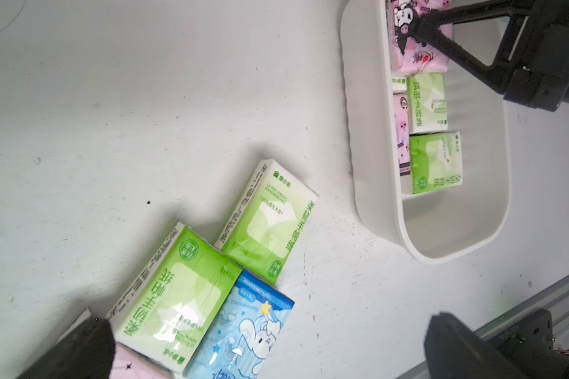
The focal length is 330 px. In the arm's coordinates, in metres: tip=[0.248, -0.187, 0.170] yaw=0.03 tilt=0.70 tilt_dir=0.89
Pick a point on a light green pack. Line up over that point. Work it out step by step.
Light green pack: pixel (259, 236)
Going straight down, the gripper lands at: (160, 227)
Error right in the image ~ 0.064 m
Error up in the image ~ -0.007 m
Image right, in the arm's axes = (cos(yaw), sin(yaw)) = (cos(0.03), sin(0.03)) = (1.000, 0.030)
Image up, in the arm's axes = (-sin(yaw), cos(yaw)) = (-0.030, 1.000)
Move = error right * image right + error up * image up = 0.064 * (1.000, 0.030) + (-0.007) * (-0.030, 1.000) = (0.064, -0.005) m
Goal = tip + move = (0.248, -0.187) + (0.064, -0.005) = (0.312, -0.192) m
Distance to move = sqrt(0.064**2 + (-0.005)**2) = 0.064 m
Lined up before the move (within 0.02 m)? 0.064 >= 0.02, so no
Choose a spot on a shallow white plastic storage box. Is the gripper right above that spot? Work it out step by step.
Shallow white plastic storage box: pixel (457, 209)
Going straight down, the gripper lands at: (160, 227)
Error right in the image ~ 0.292 m
Error up in the image ~ -0.006 m, ignoring height (the point only appears above the landing spot because of the viewpoint)
Image right, in the arm's axes = (cos(yaw), sin(yaw)) = (cos(0.03), sin(0.03)) = (1.000, 0.030)
Image up, in the arm's axes = (-sin(yaw), cos(yaw)) = (-0.030, 1.000)
Move = error right * image right + error up * image up = 0.292 * (1.000, 0.030) + (-0.006) * (-0.030, 1.000) = (0.292, 0.003) m
Goal = tip + move = (0.248, -0.187) + (0.292, 0.003) = (0.540, -0.184) m
Distance to move = sqrt(0.292**2 + 0.003**2) = 0.292 m
Lined up (within 0.02 m)? 0.292 >= 0.02, so no
